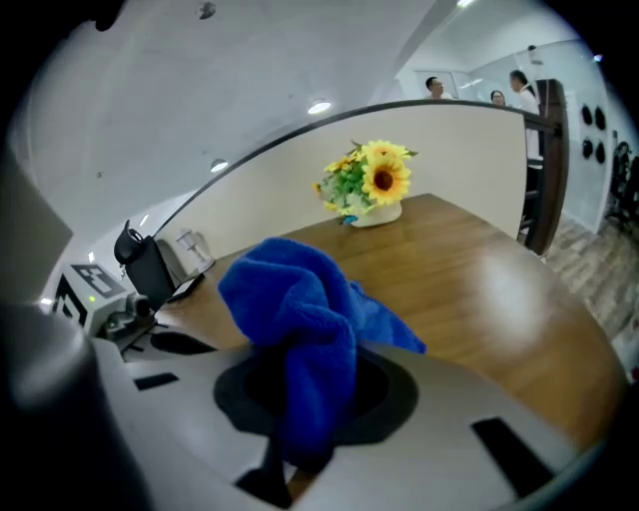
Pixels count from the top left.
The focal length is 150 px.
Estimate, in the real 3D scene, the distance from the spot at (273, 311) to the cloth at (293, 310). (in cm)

1.6 cm

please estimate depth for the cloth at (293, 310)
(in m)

0.071 m

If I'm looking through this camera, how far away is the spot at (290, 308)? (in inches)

2.8 in

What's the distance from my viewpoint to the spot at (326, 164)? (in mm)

374 mm

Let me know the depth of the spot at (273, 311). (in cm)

7.9 cm

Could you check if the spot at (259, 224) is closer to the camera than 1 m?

yes

